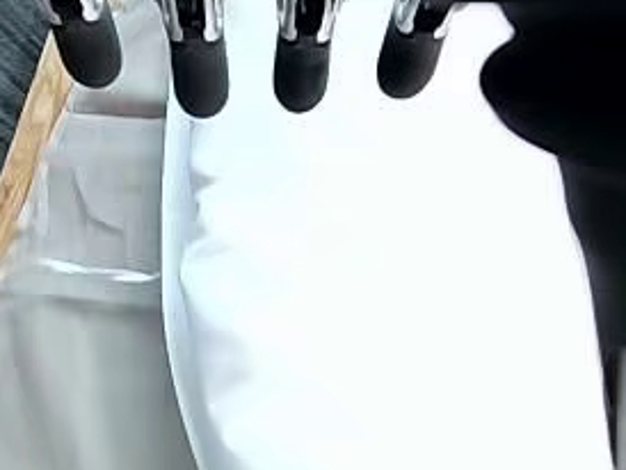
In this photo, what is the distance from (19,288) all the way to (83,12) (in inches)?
13.48

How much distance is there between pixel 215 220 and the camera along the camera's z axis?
359 millimetres

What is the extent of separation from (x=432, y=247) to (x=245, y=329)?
0.14 meters

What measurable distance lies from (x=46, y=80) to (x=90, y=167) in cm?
11.2

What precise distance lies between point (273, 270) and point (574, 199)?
0.28m

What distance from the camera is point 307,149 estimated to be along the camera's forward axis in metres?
0.40

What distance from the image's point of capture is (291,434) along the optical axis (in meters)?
0.32

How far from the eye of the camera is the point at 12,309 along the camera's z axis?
0.43 m

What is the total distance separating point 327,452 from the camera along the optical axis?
1.054 ft

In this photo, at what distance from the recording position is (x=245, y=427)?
0.31 meters

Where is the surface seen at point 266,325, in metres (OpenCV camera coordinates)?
(-0.022, 0.042, 0.336)

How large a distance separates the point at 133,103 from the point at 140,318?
150 mm

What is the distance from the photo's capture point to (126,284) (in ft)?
1.32

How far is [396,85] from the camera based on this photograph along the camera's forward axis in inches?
5.92

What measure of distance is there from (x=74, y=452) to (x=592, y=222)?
36.2 cm

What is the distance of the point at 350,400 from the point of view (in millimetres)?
343

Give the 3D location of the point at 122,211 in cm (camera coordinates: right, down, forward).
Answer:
(-11.5, -1.5, 42.4)

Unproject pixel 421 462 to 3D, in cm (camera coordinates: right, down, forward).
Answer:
(5.2, 11.1, 35.9)
